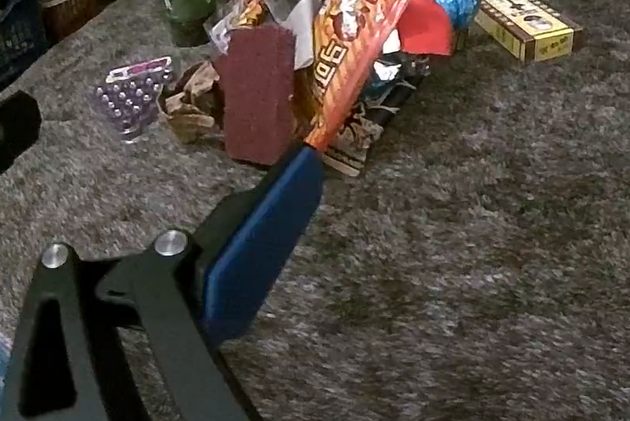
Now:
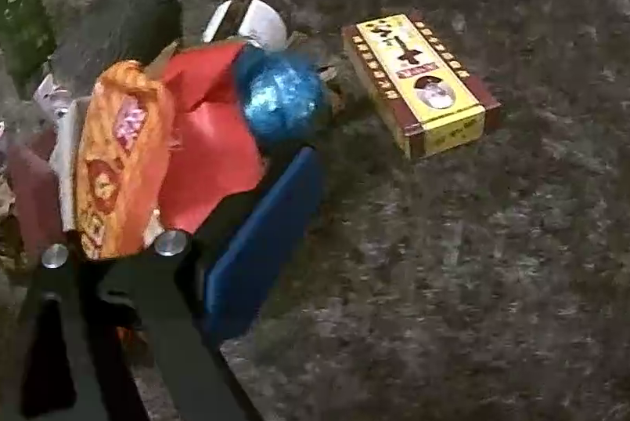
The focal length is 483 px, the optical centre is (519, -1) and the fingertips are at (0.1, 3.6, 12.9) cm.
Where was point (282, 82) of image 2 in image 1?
out of view
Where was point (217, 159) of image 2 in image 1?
[426, 16]
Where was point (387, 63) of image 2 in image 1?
[502, 9]
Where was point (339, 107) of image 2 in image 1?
[472, 33]
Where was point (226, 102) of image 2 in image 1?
out of view
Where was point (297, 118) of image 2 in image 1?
[465, 10]
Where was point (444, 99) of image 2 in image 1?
[545, 25]
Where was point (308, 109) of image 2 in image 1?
[471, 6]
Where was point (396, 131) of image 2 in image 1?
[513, 45]
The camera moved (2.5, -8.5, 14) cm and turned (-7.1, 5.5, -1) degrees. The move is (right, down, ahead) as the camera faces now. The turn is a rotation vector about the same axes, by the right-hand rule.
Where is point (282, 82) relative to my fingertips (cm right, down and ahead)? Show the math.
In image 1: out of view, so can't triangulate
Depth ≈ 18.6 cm
Right of the camera ≈ -10.1 cm
Down from the camera ≈ 3.5 cm
From the fingertips = (right, down, depth) - fingertips = (-10.1, 3.5, 18.6) - (0.1, 3.6, 12.9) = (-10.2, -0.1, 5.7) cm
Would closing now pinch that exact spot? no
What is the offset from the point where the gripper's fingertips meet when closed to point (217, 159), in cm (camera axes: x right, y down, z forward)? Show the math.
In image 1: (426, 16)
Lens distortion: too large to triangulate
Depth ≈ 14.2 cm
Right of the camera ≈ -10.9 cm
Down from the camera ≈ 5.8 cm
From the fingertips = (right, down, depth) - fingertips = (-10.9, 5.8, 14.2) - (0.1, 3.6, 12.9) = (-11.0, 2.2, 1.3) cm
Would closing now pinch that exact spot? no
